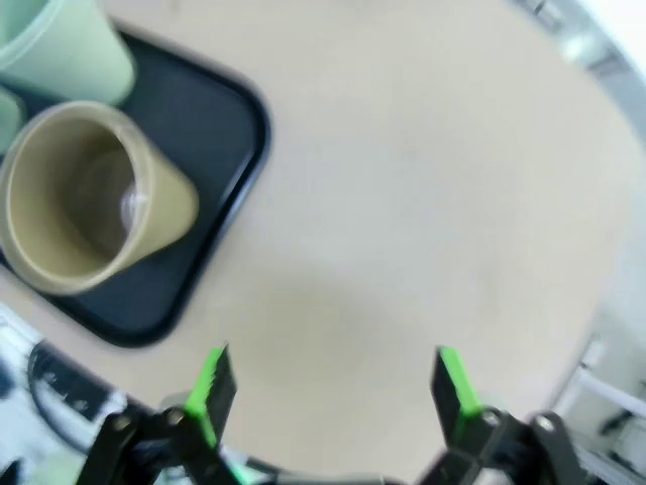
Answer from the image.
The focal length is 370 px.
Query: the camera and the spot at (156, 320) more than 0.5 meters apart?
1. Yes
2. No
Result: 2. No
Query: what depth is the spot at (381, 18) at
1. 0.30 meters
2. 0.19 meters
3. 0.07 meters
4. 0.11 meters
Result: 1. 0.30 meters
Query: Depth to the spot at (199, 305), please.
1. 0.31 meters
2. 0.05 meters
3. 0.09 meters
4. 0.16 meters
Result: 1. 0.31 meters
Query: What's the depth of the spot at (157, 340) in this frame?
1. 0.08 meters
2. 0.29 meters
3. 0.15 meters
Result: 2. 0.29 meters
